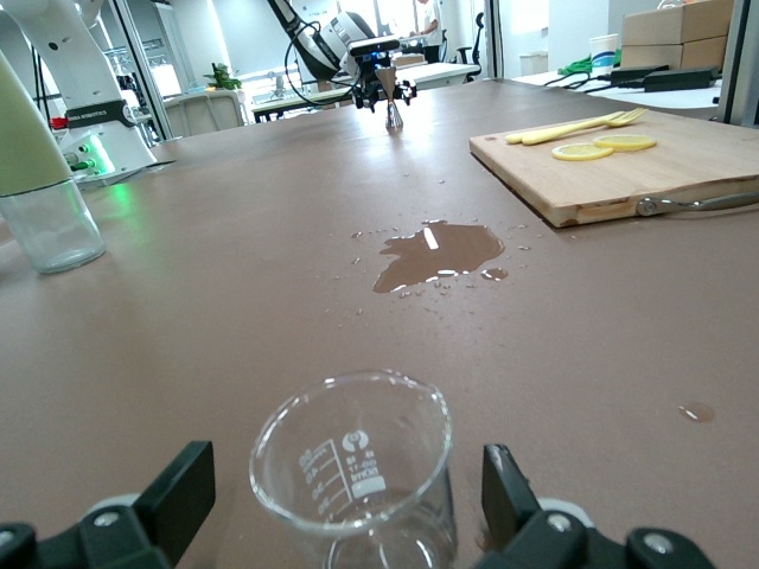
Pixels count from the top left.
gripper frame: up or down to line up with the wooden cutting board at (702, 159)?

Up

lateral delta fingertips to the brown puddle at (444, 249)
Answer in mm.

Right by 60 mm

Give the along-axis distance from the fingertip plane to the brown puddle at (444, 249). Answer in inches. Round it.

Roughly 8 in

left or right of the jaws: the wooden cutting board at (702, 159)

Right

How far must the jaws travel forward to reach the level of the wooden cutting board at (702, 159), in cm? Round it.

Roughly 24 cm

